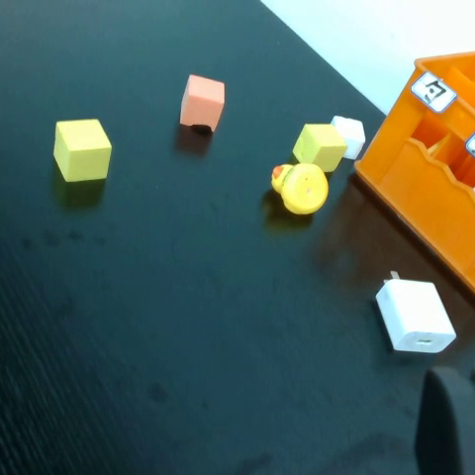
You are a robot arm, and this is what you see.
Before I pick it up, is the white charger wider than 7 cm? Return a boolean.
Answer:
false
the depth at the white charger? Use cm.
Answer:
48.6
how far apart the holder at [465, 208] and the white charger at [415, 315]
Use cm.
Answer:
13.0
